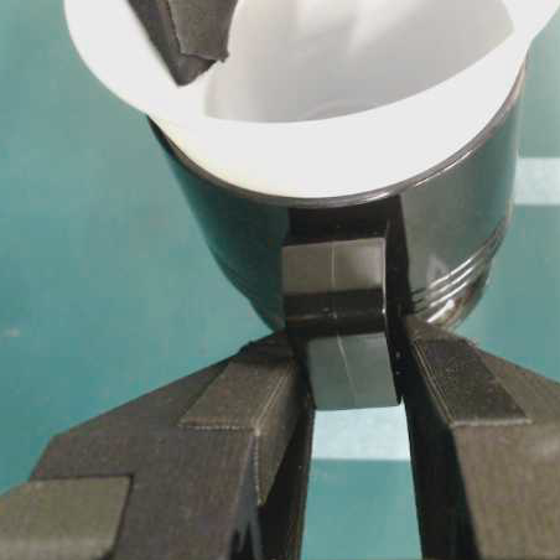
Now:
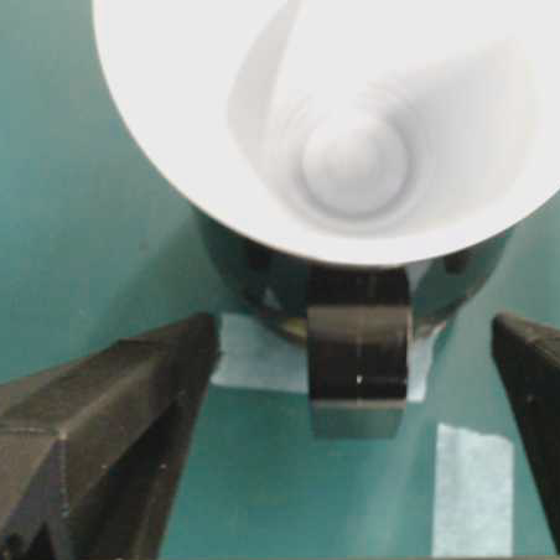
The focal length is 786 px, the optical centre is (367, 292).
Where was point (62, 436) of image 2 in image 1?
on the gripper
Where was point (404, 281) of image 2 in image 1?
moved
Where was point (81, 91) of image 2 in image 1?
[145, 228]
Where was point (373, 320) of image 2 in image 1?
moved
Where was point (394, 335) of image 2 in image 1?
moved
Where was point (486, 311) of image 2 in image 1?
hidden
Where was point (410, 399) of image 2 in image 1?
hidden
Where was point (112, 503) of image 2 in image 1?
on the gripper
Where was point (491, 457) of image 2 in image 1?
hidden
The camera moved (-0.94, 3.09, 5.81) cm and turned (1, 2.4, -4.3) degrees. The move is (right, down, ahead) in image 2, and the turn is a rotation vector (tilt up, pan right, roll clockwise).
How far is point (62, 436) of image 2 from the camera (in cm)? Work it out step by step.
In image 1: it moves with the camera, so can't triangulate
Estimated depth ~ 8.5 cm
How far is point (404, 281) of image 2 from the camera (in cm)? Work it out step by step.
In image 1: it moved, so can't triangulate
Estimated depth ~ 13.6 cm
